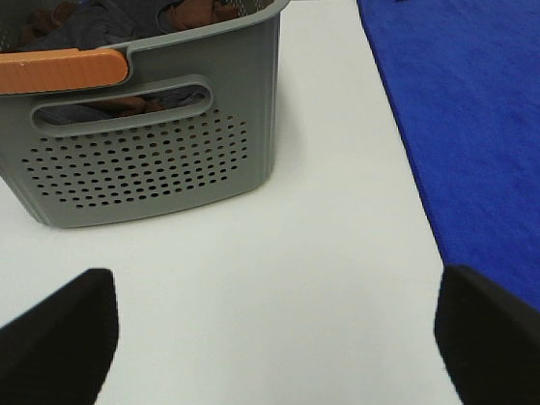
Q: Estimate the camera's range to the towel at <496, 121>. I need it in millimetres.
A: 519 mm.
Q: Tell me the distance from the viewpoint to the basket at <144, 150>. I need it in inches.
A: 14.6 in.
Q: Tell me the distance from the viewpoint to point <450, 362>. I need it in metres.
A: 0.115 m.
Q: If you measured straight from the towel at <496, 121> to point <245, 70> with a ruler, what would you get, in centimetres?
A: 32.0 cm.
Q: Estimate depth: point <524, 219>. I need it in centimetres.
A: 43.9 cm.
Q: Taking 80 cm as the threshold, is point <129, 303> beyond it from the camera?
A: No.
